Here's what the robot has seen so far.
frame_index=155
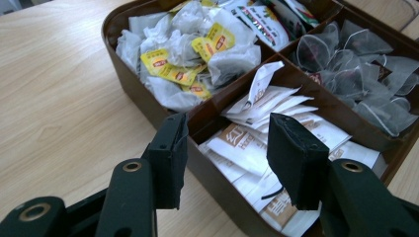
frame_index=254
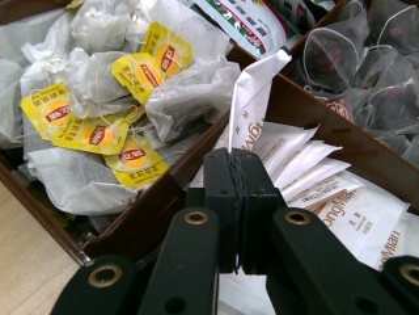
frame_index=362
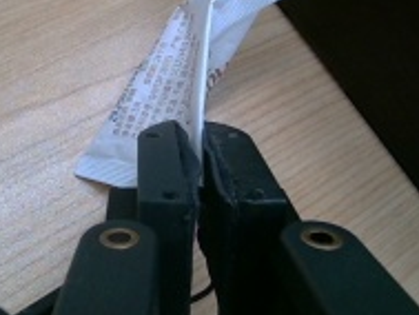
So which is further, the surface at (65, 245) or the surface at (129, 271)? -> the surface at (65, 245)
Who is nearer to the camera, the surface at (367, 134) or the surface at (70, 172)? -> the surface at (70, 172)
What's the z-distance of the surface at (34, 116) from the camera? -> 122 mm
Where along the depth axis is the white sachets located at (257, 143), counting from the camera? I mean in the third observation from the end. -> 184 mm
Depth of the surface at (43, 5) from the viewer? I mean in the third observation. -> 133 mm
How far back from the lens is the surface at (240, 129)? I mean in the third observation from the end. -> 193 mm
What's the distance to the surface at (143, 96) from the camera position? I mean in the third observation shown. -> 118 mm
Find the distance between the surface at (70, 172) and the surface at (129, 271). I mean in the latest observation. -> 65 mm
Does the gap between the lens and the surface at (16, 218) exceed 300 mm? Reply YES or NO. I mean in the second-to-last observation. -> NO
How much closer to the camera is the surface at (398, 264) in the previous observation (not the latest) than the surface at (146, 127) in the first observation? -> 153 mm
